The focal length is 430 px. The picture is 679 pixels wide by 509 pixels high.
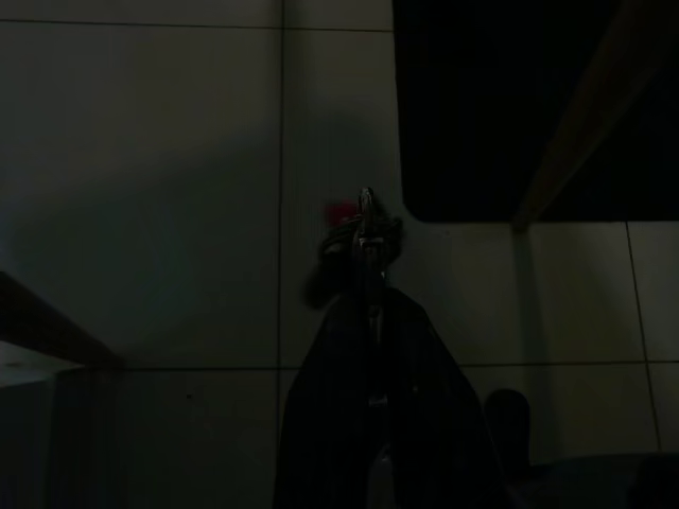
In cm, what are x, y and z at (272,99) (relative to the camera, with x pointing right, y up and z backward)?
(-11.8, 27.5, -72.7)

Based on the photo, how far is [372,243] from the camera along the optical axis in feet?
0.367

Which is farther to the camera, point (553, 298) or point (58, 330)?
point (553, 298)

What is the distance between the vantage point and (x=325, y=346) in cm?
7.9

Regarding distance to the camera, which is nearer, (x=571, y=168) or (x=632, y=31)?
(x=632, y=31)

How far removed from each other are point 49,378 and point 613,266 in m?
0.846

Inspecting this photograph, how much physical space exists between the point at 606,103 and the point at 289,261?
1.506 feet

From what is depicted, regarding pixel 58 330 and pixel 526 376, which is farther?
pixel 526 376

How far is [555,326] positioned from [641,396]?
0.170 meters

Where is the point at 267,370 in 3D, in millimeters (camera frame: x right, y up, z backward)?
(-110, -169, -641)

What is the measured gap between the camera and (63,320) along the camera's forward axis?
1.384 ft

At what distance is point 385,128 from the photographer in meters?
0.723

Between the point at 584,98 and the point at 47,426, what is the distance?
72.5 cm

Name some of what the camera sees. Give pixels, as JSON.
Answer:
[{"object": "keys", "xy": [342, 212]}]

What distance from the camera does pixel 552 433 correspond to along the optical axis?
0.643 m

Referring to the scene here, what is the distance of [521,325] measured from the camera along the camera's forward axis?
670 millimetres

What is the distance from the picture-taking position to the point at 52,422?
53.2 cm

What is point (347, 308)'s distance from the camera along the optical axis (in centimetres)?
9.1
